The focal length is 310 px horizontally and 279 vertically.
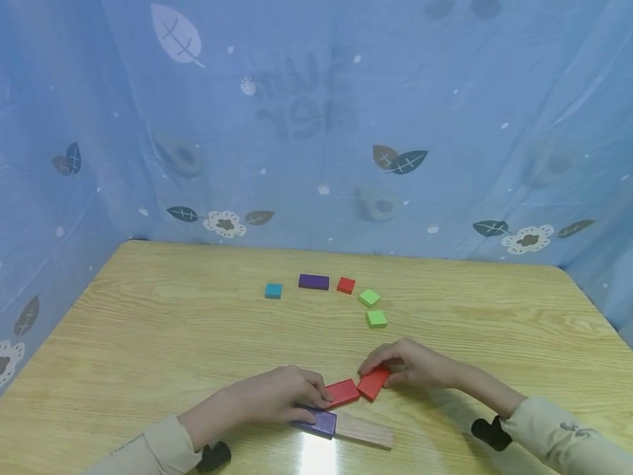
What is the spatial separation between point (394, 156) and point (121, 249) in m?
0.627

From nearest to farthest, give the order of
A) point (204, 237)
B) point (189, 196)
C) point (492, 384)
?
point (492, 384) < point (189, 196) < point (204, 237)

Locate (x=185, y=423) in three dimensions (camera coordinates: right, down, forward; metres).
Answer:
(-0.146, 0.230, 0.327)

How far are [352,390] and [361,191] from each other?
0.363 m

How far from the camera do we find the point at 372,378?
18.79 inches

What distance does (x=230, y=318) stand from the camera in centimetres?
54.7

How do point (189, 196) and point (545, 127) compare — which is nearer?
point (545, 127)

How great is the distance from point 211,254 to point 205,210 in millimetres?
123

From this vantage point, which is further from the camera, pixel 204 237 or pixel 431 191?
pixel 204 237

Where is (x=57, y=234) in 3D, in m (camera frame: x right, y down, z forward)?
(-0.423, -0.005, 0.459)

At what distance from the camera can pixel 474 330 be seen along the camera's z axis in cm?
58.0

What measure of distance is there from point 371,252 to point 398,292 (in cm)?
12.6

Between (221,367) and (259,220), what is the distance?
0.318 m

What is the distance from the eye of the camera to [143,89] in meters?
0.444

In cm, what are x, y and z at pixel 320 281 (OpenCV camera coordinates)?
(0.7, 9.9, 62.8)

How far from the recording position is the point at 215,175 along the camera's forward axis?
0.553 m

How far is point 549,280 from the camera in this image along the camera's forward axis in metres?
0.697

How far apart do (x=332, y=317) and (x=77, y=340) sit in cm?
44.8

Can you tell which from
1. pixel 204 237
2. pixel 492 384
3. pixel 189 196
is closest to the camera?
pixel 492 384

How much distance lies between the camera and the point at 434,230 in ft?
2.127

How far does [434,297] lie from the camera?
0.631 m

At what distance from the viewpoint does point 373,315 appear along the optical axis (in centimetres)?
57.2
